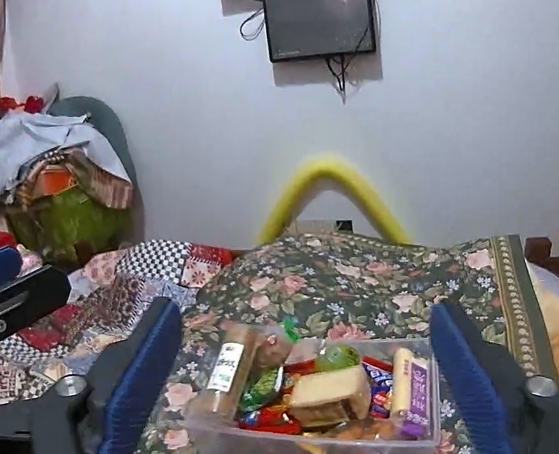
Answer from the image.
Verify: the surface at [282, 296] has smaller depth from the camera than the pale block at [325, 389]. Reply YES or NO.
NO

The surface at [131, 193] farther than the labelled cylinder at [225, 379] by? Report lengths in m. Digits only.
1.284

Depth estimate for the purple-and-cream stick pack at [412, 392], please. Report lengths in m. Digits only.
0.359

